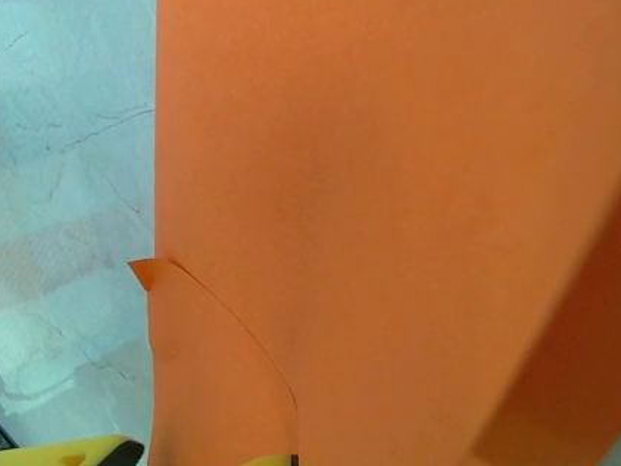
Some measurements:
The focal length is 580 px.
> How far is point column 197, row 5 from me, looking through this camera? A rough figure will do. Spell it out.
four inches
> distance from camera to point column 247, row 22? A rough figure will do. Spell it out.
four inches
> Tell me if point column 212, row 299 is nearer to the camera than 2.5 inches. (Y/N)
N
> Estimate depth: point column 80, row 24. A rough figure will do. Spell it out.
six inches
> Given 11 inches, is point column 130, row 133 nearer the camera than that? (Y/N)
Y
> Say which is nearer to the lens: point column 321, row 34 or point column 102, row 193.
point column 321, row 34
